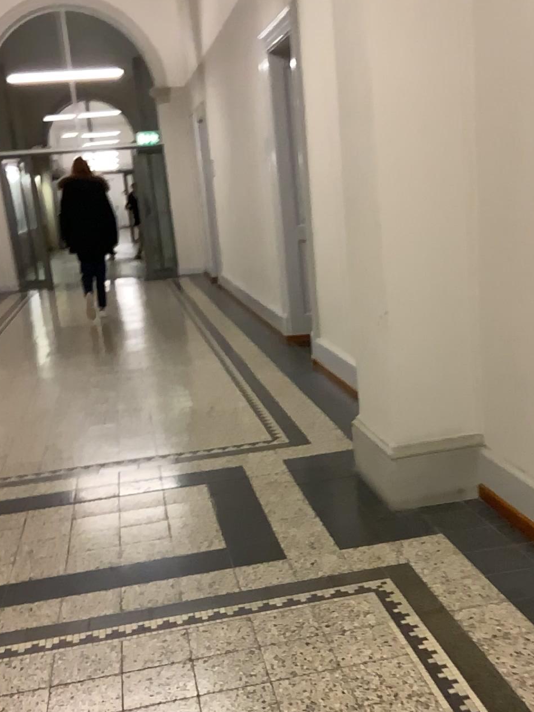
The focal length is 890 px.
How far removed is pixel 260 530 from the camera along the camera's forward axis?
3.46 m

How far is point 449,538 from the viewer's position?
10.6 ft

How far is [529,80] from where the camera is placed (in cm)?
295

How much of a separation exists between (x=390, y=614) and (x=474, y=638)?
1.02 feet

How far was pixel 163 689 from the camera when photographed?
2443 mm

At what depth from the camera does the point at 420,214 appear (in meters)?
3.45

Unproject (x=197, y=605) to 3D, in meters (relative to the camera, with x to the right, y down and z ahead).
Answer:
(-0.23, 0.83, 2.95)

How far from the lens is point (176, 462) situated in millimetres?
4391

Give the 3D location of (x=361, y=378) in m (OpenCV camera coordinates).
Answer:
(0.38, 0.09, 3.62)

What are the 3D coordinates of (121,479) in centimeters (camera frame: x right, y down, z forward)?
(-68, 58, 423)

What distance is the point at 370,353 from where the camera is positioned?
140 inches

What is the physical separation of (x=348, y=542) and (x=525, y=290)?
113cm

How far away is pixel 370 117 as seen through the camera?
3.44 metres

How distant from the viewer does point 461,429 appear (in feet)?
12.1
